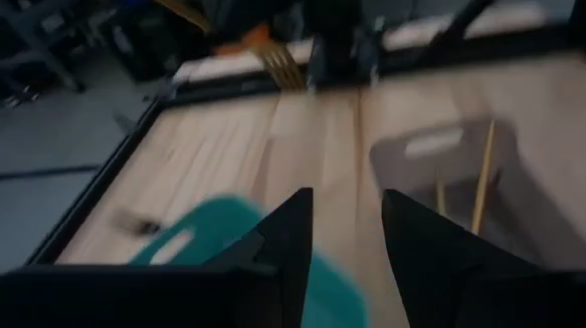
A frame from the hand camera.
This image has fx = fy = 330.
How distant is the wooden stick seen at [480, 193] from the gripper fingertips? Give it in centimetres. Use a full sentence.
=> Measured from the fingertips, the wooden stick seen at [480, 193] is 21.5 centimetres away.
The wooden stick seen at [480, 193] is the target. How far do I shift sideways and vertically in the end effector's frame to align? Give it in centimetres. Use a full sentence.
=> In the gripper frame, pointing the fingers straight at the wooden stick seen at [480, 193] calls for a shift of 12.6 centimetres to the right and 7.6 centimetres down.
